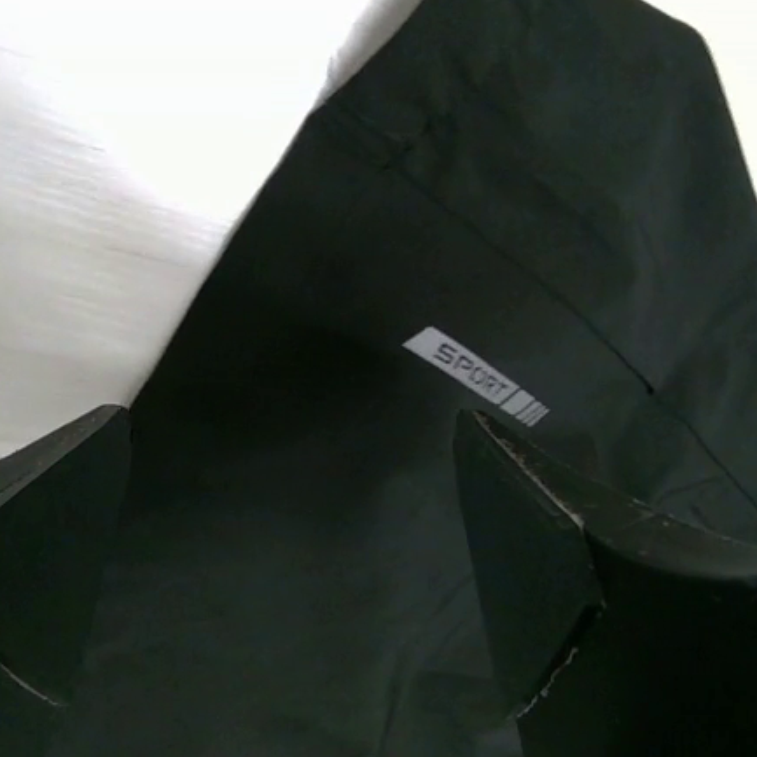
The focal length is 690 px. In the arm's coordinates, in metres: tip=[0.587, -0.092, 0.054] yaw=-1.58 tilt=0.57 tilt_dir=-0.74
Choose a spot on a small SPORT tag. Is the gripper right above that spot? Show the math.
Small SPORT tag: at (476, 378)
Where the gripper would land: (246, 361)
Error right in the picture ≈ 0.069 m
Error up in the picture ≈ -0.019 m
Picture right, in the arm's axes = (cos(yaw), sin(yaw)) = (cos(-1.58), sin(-1.58)) = (-0.009, -1.000)
Picture up, in the arm's axes = (-sin(yaw), cos(yaw)) = (1.000, -0.009)
Move = error right × picture right + error up × picture up = 0.069 × (-0.009, -1.000) + (-0.019) × (1.000, -0.009) = (-0.020, -0.069) m
New position = tip + move = (0.587, -0.092) + (-0.020, -0.069) = (0.567, -0.161) m
Distance to move = √((-0.020)² + (-0.069)²) = 0.072 m
Lined up (within 0.02 m)? 0.072 ≥ 0.02, so no
